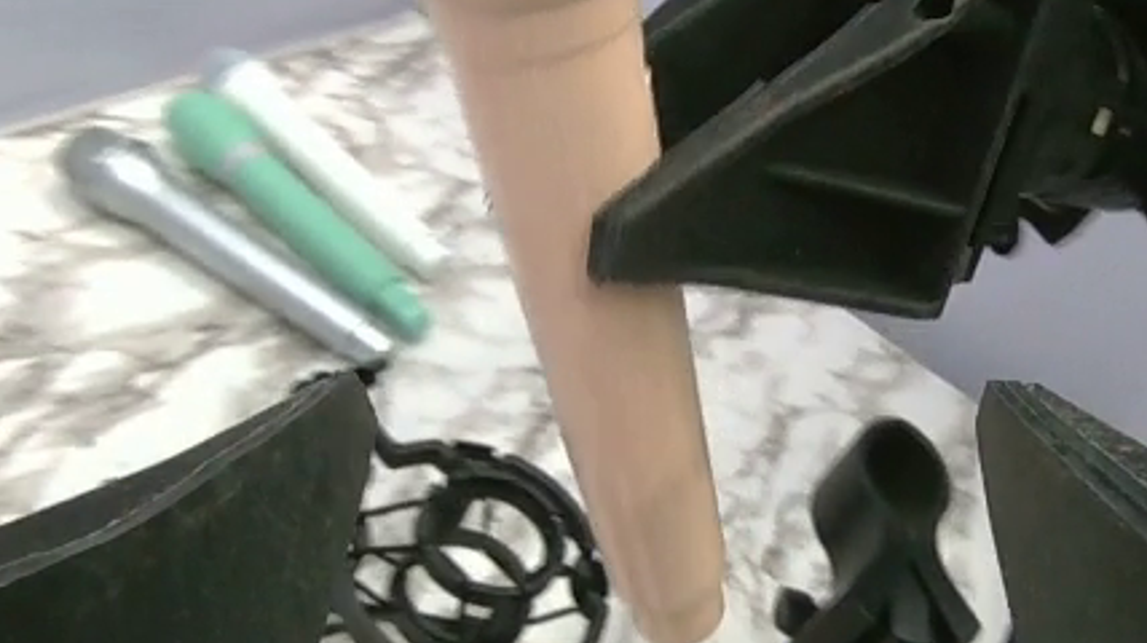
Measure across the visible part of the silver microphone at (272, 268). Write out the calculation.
Actual span ≈ 22.9 cm
Edge pixels: (62, 142), (390, 340)
Apparent span = √((390 - 62)² + (340 - 142)²) = 383 px
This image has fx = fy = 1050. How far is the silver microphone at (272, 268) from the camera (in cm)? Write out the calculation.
Distance = focal length · actual span / apparent span = 1050 · 22.9 / 383 = 62.8 cm
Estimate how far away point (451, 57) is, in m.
0.18
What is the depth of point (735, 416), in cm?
75.7
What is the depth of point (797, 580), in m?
0.67
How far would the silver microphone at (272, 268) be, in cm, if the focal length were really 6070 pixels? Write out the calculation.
Distance = focal length · actual span / apparent span = 6070 · 22.9 / 383 = 362.9 cm
